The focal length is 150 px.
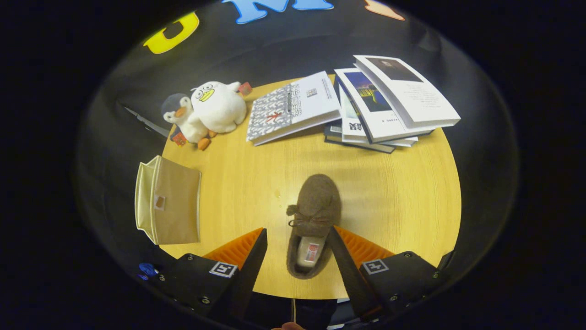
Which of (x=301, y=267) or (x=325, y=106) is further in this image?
(x=325, y=106)

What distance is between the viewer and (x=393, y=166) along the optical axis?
29.7 centimetres

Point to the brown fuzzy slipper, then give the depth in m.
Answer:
[314,220], 0.233 m

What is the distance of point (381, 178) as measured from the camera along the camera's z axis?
29.7 centimetres

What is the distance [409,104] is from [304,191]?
0.912 ft

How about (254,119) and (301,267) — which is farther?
(254,119)

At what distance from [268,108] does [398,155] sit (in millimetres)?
356

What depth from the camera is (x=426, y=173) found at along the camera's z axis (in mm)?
267

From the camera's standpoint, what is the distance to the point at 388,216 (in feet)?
0.875

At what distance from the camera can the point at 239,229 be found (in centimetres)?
33.9

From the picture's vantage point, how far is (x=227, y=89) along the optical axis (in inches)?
13.54

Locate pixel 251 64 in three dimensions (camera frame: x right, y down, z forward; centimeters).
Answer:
(-18.7, -48.8, 43.6)

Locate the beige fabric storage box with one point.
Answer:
(167, 206)

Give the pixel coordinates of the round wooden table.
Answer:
(403,201)

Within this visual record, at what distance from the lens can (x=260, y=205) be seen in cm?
34.6

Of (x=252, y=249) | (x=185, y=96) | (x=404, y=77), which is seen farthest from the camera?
(x=185, y=96)

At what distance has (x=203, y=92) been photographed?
1.019 ft

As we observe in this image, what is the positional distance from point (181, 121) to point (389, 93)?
54.9cm

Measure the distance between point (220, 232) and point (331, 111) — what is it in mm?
440

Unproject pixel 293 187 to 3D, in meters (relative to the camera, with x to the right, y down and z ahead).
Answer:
(-0.010, 0.043, 0.341)
